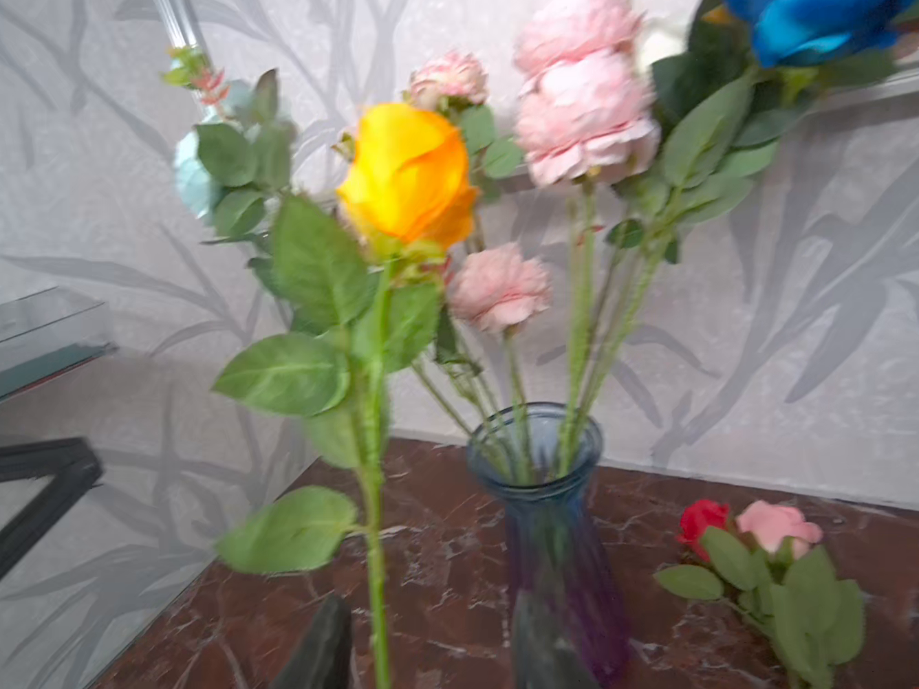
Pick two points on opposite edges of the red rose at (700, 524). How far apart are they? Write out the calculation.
Real span ≈ 5.0 cm
Edge pixels: (690, 548), (712, 500)
Apparent span = sqrt((712 - 690)^2 + (548 - 500)^2) = 53 px
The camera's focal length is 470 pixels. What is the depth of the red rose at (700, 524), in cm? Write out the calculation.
Distance from the camera = focal length * real span / apparent span = 470 * 5.0 / 53 = 44.3 cm
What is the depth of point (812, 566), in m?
0.377
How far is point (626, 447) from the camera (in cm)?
63.2
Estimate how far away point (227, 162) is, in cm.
31.6
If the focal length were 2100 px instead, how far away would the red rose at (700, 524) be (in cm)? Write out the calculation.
Distance from the camera = focal length * real span / apparent span = 2100 * 5.0 / 53 = 198.1 cm
